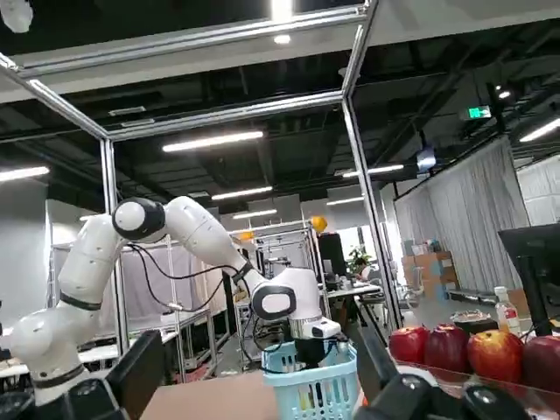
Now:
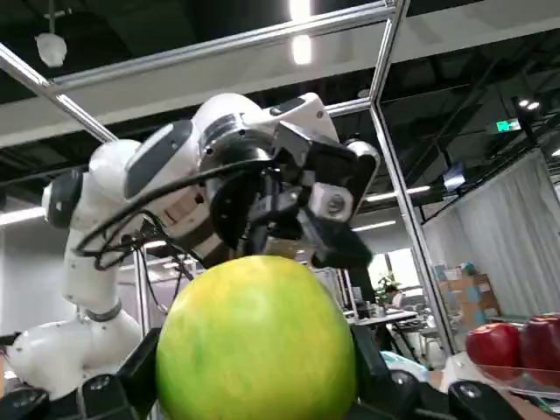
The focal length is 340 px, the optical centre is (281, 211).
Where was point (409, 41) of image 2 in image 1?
[389, 24]
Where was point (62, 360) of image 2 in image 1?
[45, 347]
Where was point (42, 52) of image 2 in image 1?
[6, 17]
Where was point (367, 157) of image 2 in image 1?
moved
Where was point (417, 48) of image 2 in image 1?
[397, 33]
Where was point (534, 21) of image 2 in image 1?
[510, 13]
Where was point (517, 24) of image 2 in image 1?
[494, 15]
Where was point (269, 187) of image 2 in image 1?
moved
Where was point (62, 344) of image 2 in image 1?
[44, 332]
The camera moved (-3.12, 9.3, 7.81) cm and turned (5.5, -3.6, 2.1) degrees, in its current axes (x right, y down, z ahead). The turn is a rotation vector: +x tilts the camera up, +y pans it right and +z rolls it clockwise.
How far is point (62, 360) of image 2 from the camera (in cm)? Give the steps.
In image 1: (45, 347)
Lens distortion: small
With the camera's turn undone = (45, 347) rotated by (-5.5, 3.6, -2.1) degrees = (71, 388)
Parallax in y = 388 - 360 = 28 px
Pixels from centre = 388 - 211 = 177 px
Depth = (focal length * move down - pixels from centre * move ahead) / parallax = (340 * 9.3 - 177 * 7.81) / 28 = (3162 - 1382.37) / 28 = 1779.63 / 28 = 63.6 cm
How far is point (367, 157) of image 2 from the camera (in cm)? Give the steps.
In image 1: it moved, so can't triangulate
Depth by eye: about 24.6 cm
